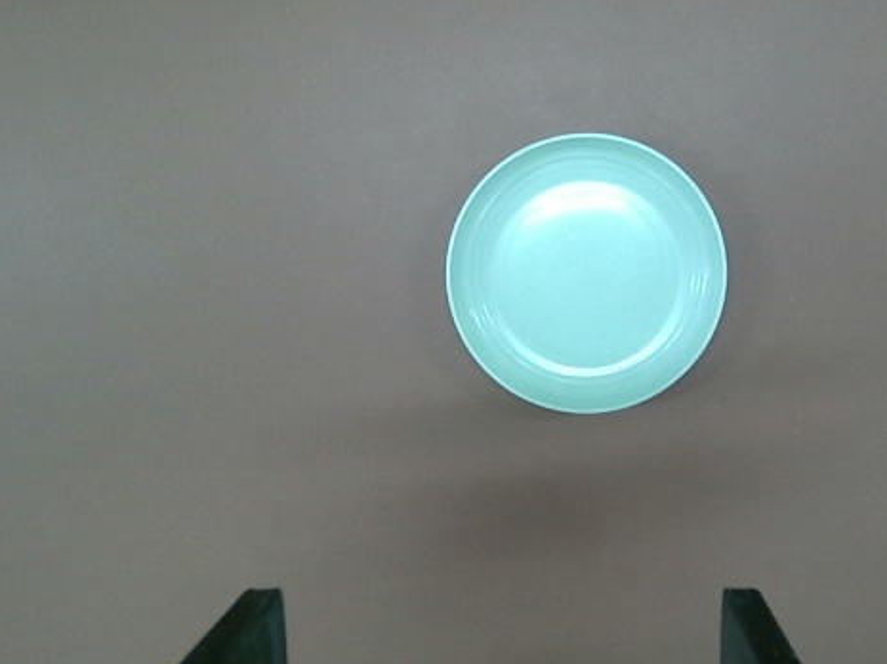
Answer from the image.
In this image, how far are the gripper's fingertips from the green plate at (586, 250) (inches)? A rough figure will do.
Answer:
About 15 inches
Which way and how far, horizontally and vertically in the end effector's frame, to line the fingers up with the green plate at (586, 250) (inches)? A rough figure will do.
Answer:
1 inch right, then 3 inches up
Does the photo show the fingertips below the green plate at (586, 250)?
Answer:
Yes
